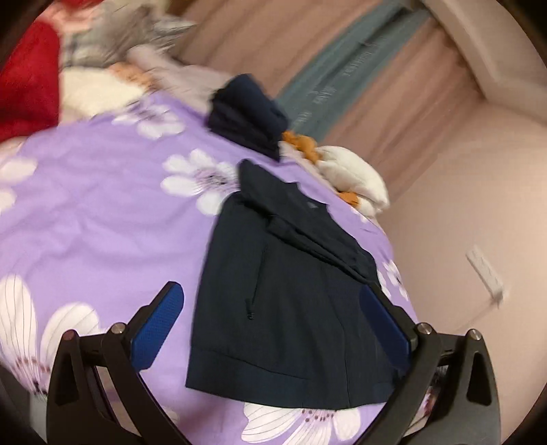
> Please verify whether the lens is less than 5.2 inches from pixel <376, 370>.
no
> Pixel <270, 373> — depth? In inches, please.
8 inches
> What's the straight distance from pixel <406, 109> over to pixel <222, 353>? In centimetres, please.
180 centimetres
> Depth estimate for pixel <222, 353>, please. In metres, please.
0.18 metres
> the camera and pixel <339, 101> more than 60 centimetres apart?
yes
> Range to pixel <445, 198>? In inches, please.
45 inches
